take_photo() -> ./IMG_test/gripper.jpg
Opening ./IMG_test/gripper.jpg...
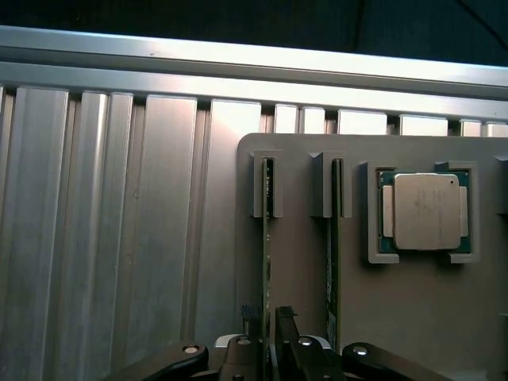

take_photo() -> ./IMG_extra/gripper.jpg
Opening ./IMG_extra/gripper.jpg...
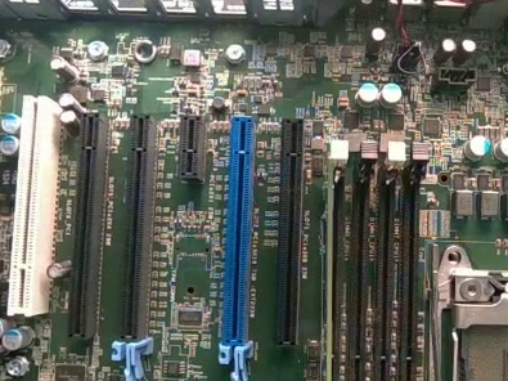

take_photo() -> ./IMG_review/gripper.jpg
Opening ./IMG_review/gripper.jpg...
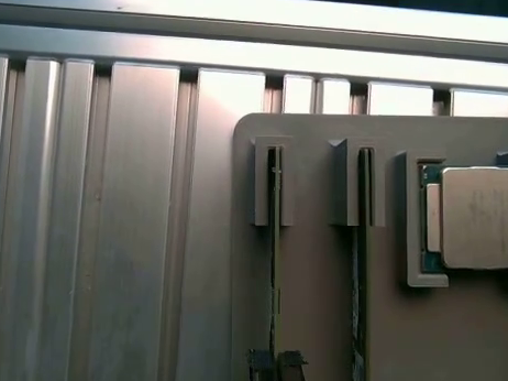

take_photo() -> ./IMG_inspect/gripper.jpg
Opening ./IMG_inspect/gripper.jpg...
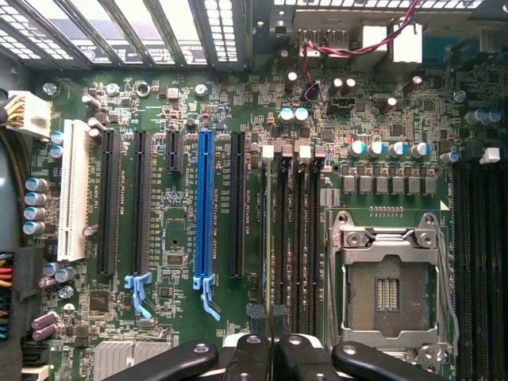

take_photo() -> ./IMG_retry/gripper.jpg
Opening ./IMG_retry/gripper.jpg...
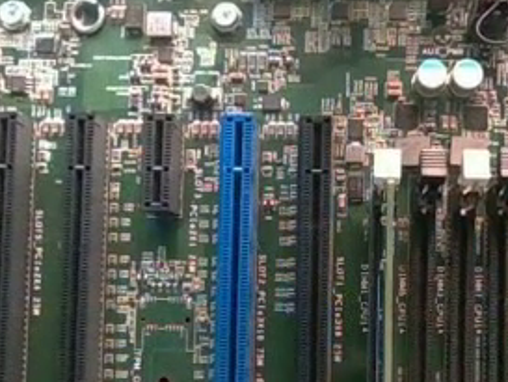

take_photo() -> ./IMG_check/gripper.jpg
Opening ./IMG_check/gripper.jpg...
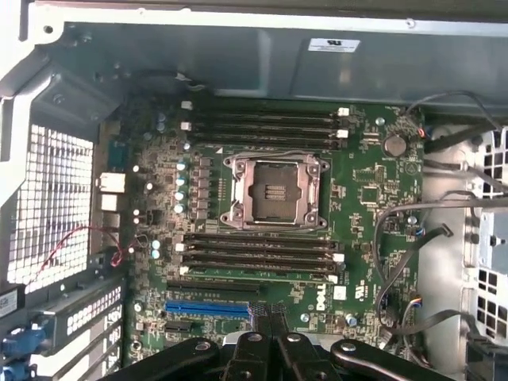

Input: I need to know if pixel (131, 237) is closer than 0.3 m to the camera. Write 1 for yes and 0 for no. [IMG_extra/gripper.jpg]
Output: 1
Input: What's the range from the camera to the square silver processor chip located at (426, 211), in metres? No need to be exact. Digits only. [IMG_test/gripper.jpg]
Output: 0.17
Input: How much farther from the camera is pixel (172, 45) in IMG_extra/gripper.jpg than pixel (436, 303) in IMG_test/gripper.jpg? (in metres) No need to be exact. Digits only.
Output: 0.04
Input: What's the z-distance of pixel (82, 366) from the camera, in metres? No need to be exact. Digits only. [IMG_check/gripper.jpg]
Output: 0.24
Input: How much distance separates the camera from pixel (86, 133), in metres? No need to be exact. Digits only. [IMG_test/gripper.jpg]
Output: 0.19
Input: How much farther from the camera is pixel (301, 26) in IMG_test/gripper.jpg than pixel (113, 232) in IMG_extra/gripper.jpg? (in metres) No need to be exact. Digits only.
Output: 0.88
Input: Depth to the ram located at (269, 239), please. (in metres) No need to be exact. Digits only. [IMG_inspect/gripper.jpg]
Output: 0.20
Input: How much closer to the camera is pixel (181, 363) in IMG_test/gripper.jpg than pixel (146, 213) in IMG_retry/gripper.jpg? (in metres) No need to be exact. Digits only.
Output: 0.11
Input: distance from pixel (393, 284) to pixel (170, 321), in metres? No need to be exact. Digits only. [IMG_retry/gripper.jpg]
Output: 0.06
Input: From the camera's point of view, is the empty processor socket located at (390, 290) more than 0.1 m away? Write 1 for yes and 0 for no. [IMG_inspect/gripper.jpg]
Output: 1
